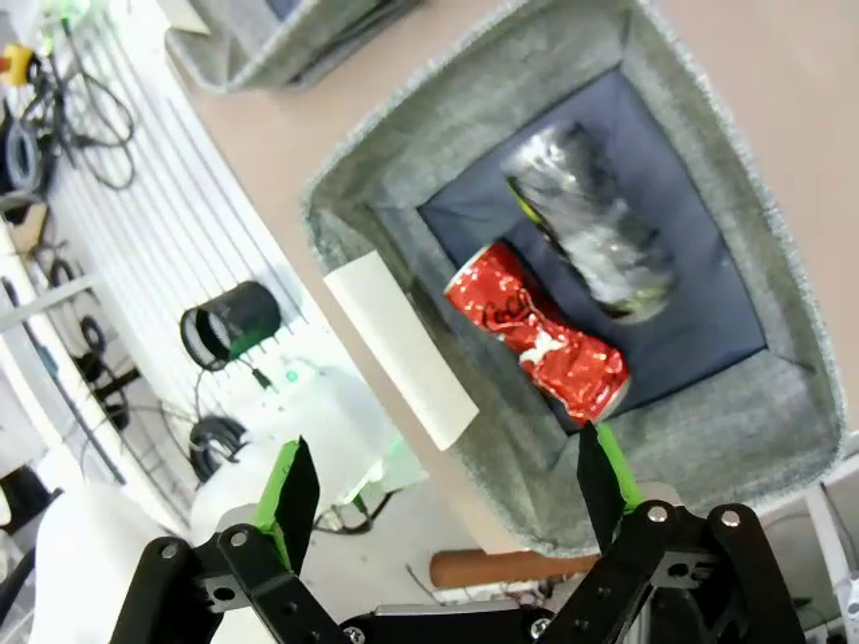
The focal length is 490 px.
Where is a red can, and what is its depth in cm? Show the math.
Location: (493, 289)
Edges: (467, 263), (616, 405)
Size in the image = sqrt((616 - 467)**2 + (405 - 263)**2) = 206 px
Real size ~ 12.9 cm
Distance = focal length * real size / size in the image = 490 * 12.9 / 206 = 30.7 cm
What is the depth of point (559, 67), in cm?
23.6
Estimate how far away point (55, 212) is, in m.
0.536
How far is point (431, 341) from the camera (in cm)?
32.1
